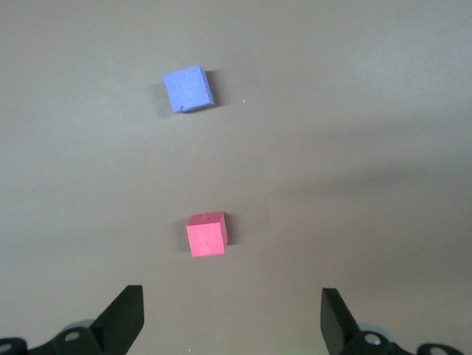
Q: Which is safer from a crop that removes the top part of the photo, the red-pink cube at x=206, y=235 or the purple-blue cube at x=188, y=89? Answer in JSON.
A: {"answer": "the red-pink cube"}
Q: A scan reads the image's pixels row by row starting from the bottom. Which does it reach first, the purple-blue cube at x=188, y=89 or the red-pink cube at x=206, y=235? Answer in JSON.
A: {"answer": "the red-pink cube"}
